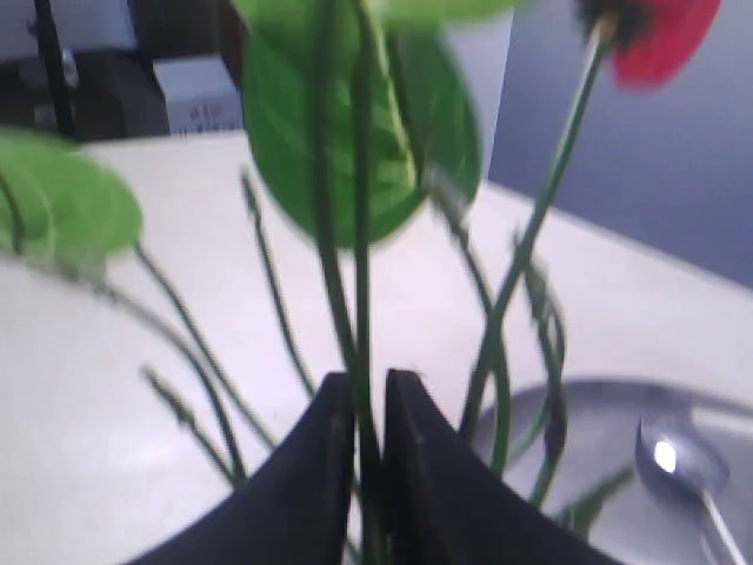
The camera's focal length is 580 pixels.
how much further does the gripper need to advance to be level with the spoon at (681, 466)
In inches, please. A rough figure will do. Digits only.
6
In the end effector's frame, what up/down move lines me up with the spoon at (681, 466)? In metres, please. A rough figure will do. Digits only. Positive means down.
+0.14
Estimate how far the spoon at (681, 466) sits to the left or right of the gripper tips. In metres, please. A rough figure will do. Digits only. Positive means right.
+0.16
